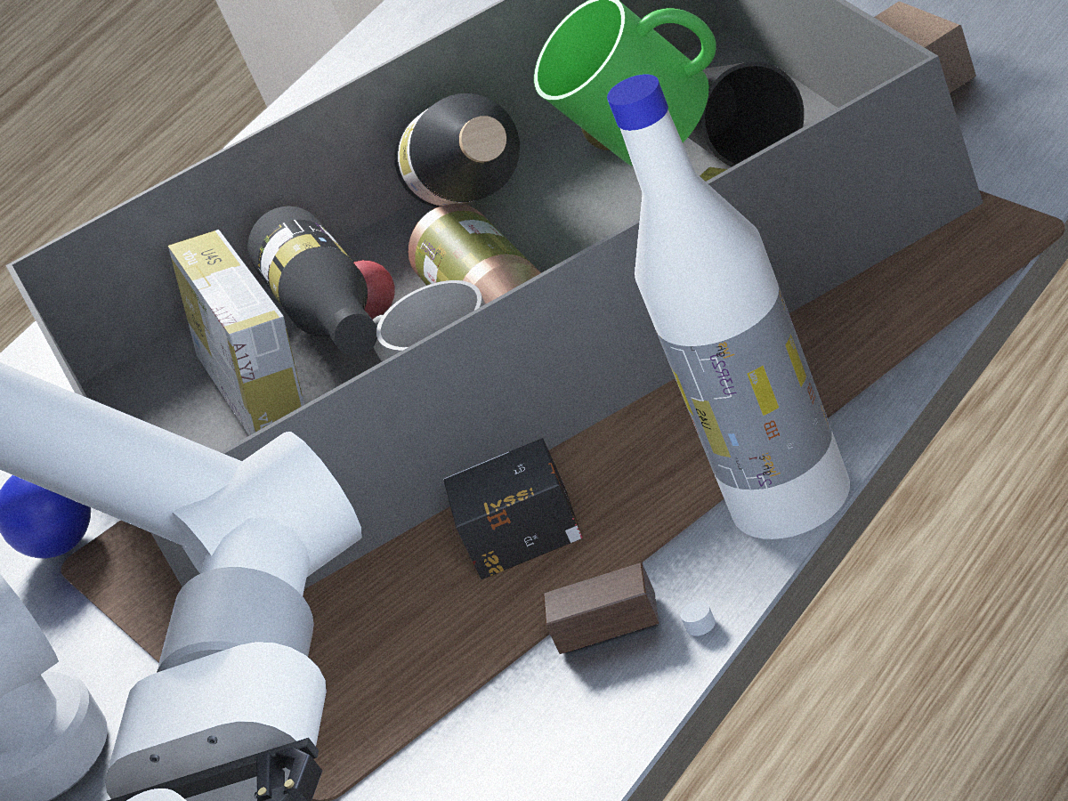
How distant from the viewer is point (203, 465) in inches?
54.61

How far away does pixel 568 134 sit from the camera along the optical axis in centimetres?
201.6

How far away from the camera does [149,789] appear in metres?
1.27

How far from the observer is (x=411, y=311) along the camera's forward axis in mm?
1732

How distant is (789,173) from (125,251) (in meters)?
0.56

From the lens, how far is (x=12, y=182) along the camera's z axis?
15.242 ft

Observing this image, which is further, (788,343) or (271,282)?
(271,282)

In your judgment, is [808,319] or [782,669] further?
[782,669]

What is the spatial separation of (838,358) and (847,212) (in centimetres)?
10.9

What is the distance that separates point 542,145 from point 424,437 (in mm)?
443

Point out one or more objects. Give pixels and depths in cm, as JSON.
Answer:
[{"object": "cap", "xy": [698, 618], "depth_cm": 148.1}, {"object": "ball", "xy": [40, 520], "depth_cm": 175.4}]

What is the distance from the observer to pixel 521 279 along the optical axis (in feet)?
5.77

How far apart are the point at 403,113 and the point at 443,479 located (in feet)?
1.50

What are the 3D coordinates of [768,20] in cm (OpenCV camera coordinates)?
(18.0, -29.2, 194.4)

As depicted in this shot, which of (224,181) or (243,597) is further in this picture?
(224,181)

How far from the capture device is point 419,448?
1.65m

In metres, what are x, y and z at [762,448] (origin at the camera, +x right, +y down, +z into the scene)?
(0.134, 0.028, 1.490)

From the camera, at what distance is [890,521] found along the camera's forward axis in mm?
3000
